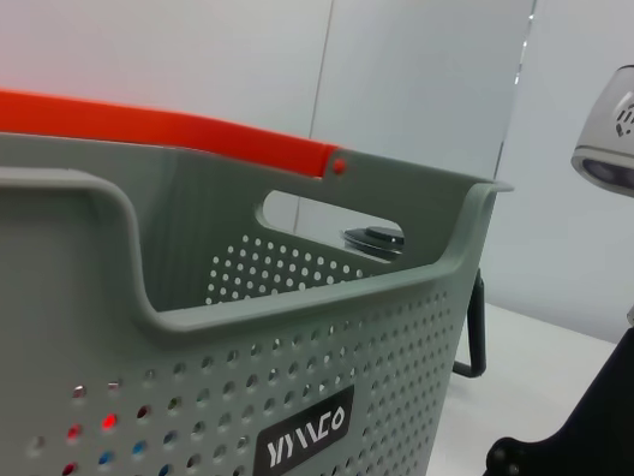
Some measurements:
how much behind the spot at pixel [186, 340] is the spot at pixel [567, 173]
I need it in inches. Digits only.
28.4
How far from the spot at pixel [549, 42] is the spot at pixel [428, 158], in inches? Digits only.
9.4
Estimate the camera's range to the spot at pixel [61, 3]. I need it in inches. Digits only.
17.2
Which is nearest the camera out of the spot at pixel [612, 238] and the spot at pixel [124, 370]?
spot at pixel [124, 370]
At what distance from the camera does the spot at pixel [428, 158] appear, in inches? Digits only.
32.4
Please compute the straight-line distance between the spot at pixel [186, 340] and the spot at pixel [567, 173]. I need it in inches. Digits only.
31.8
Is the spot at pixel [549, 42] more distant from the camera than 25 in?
yes
